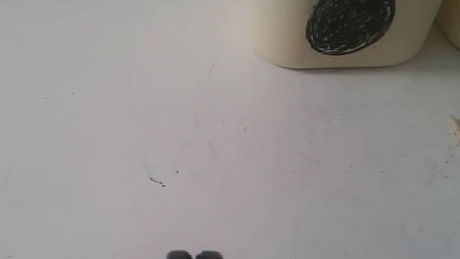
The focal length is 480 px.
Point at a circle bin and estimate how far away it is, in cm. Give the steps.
Location: (346, 3)
Edges: (242, 6), (438, 6)
Span in the image = 438 − 242 = 196 px
True span ≈ 15.7 cm
Distance = focal length × true span ÷ span in the image = 480 × 15.7 ÷ 196 = 38.4 cm
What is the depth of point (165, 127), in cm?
36.2
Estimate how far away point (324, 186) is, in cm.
31.5
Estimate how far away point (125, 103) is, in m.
0.385
